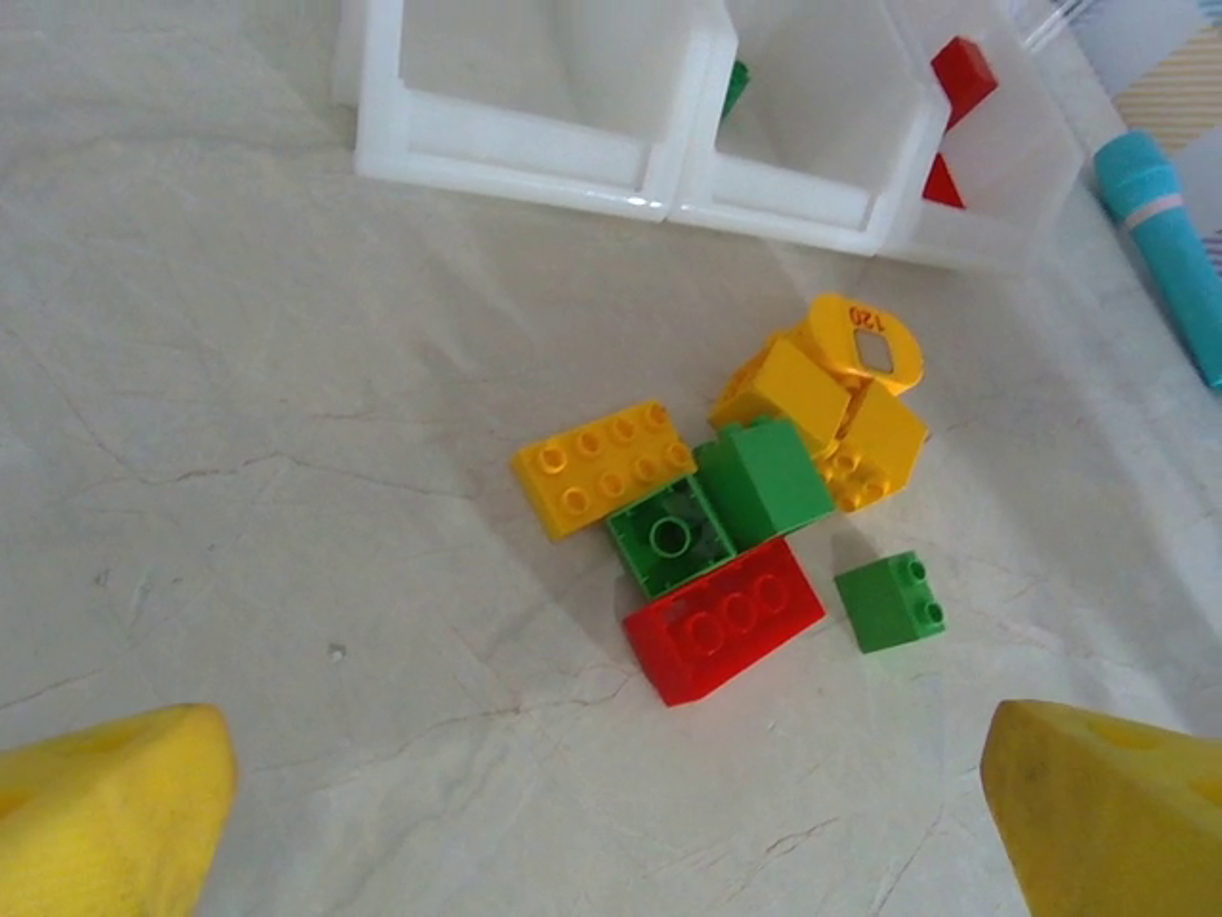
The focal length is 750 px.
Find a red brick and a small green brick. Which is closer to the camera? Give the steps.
Red brick: at (724, 619), depth ≈ 23.9 cm
Small green brick: at (892, 598), depth ≈ 27.6 cm
Compare the depths: 23.9 < 27.6
Answer: red brick
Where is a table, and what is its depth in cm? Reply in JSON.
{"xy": [231, 383], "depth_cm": 22.2}
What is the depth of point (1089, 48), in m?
0.76
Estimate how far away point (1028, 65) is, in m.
0.40
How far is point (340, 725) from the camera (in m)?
0.20
